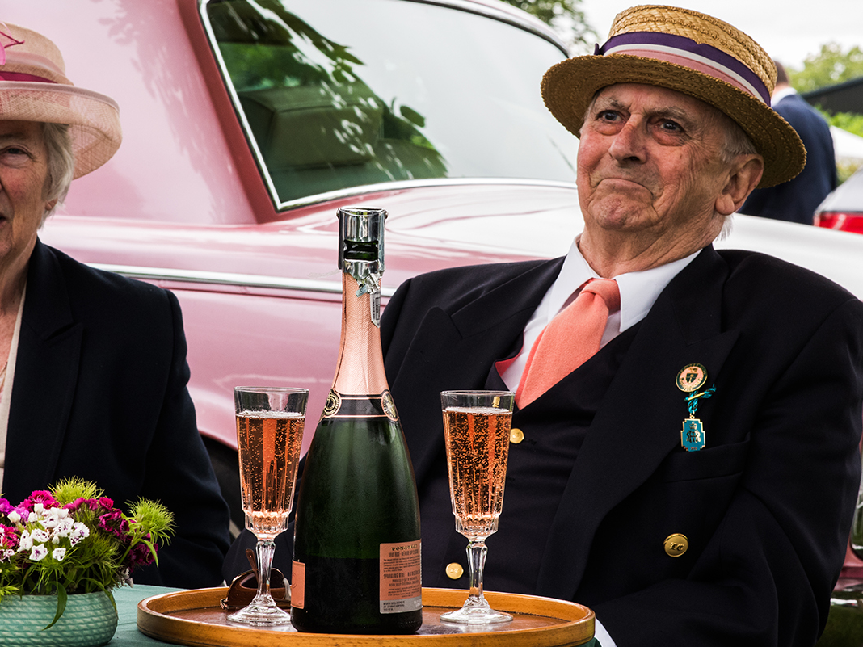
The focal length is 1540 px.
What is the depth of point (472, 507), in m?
1.81
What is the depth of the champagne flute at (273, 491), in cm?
180.9
